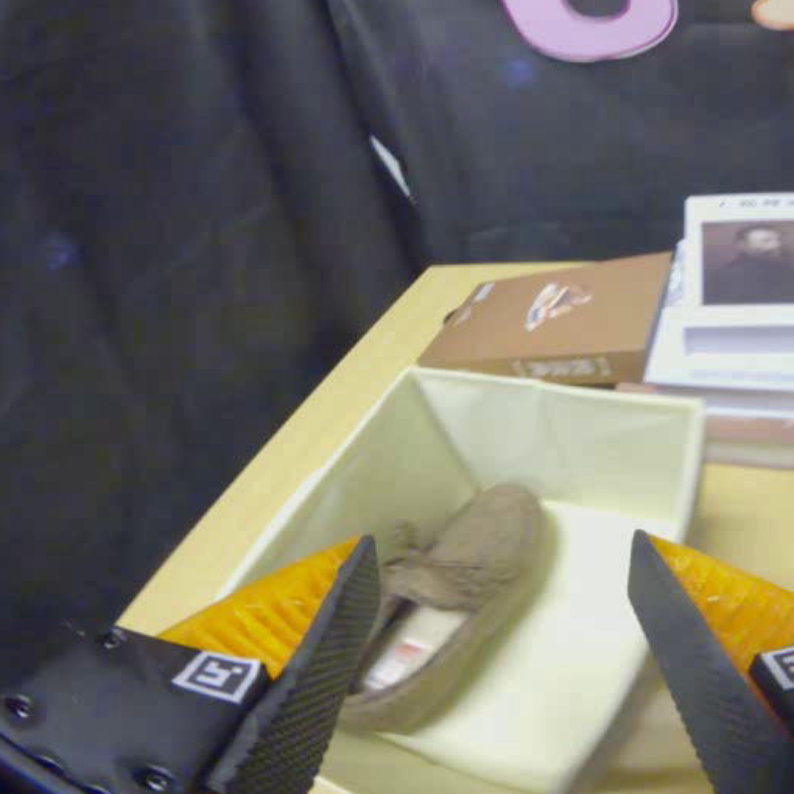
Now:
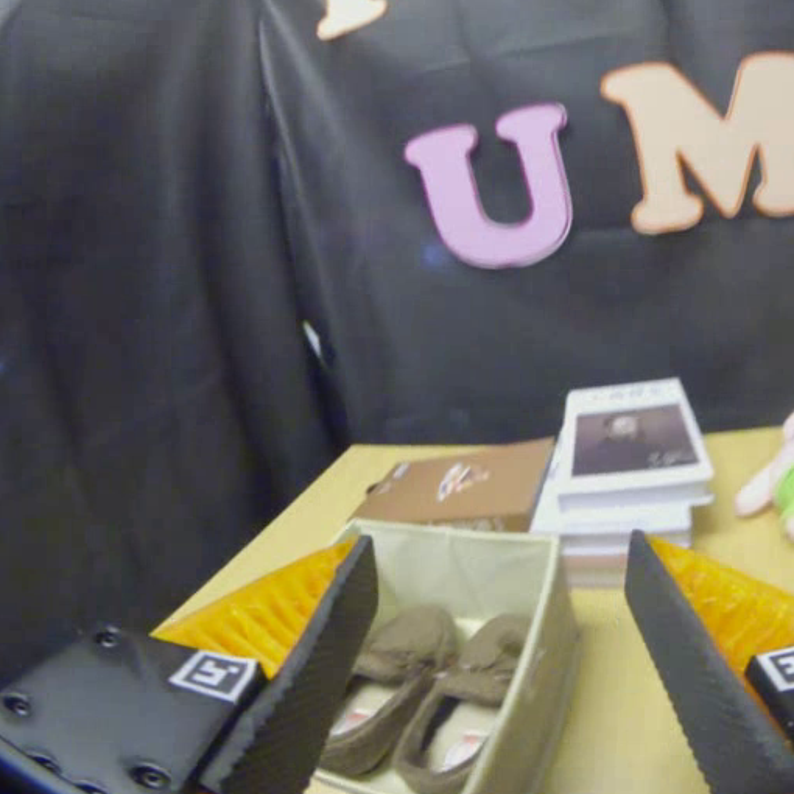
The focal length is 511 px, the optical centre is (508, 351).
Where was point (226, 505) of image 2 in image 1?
[289, 354]
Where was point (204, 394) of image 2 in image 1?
[255, 233]
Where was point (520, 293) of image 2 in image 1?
[621, 93]
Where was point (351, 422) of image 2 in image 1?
[429, 239]
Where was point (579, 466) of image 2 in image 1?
[709, 289]
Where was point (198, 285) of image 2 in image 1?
[238, 116]
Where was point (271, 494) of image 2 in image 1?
[335, 336]
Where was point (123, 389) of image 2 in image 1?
[157, 242]
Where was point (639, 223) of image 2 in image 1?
[761, 18]
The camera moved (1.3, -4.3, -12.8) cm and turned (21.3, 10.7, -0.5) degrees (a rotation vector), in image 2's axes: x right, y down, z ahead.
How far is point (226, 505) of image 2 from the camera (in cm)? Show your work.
Match in image 1: (289, 354)
Lens distortion: too large to triangulate
Depth by eye ≈ 75.0 cm
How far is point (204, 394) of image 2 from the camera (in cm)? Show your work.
Match in image 1: (255, 233)
Lens distortion: too large to triangulate
Depth by eye ≈ 76.1 cm
